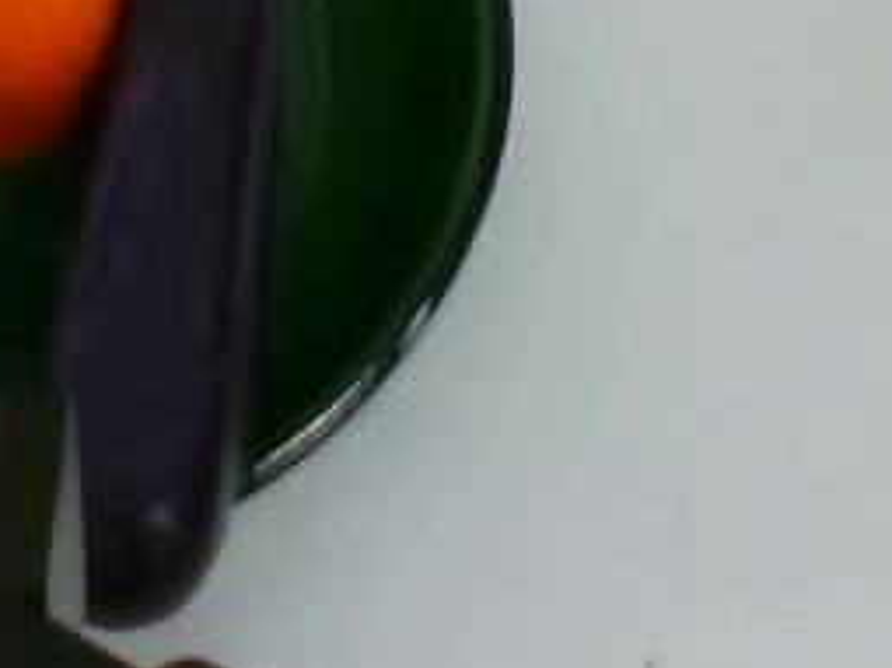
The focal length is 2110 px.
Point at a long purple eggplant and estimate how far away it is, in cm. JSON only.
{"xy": [173, 257], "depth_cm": 36.5}
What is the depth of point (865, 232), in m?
0.44
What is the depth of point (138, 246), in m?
0.36
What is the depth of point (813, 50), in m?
0.45
